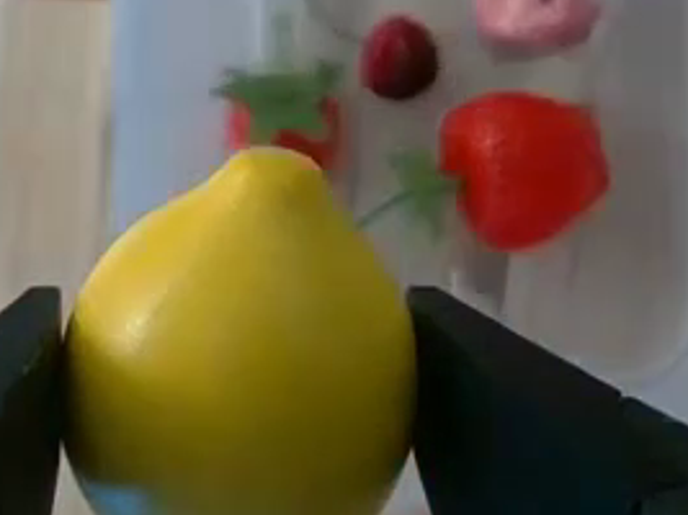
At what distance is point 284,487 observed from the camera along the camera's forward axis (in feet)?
0.294

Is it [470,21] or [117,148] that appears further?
[117,148]

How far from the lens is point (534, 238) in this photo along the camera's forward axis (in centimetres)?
23.0

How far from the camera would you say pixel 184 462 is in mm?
88

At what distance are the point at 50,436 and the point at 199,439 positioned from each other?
17 millimetres

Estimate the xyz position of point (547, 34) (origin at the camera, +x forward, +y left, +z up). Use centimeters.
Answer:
(22.1, -5.0, 5.7)

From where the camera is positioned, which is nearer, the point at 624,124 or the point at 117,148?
the point at 624,124

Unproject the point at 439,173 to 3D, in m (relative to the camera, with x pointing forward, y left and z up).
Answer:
(0.246, -0.026, 0.024)

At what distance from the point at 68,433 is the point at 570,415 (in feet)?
0.174

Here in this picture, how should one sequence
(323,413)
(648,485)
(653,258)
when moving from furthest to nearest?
(653,258) > (323,413) > (648,485)

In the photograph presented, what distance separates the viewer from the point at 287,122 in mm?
245

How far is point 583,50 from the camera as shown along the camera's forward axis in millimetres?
239

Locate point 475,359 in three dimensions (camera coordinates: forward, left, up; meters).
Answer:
(0.091, -0.013, -0.010)

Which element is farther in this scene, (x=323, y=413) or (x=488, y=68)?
(x=488, y=68)

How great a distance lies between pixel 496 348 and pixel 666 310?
0.164 metres

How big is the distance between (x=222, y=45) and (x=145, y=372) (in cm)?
18.9

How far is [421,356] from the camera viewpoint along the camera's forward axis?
0.333 feet

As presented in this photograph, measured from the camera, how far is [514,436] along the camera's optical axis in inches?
3.30

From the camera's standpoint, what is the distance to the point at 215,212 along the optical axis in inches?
3.57

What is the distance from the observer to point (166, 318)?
0.087m

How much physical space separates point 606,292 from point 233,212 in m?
0.175

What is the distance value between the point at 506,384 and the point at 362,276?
0.019 m

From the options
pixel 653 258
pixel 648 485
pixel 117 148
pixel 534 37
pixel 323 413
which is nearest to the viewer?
pixel 648 485
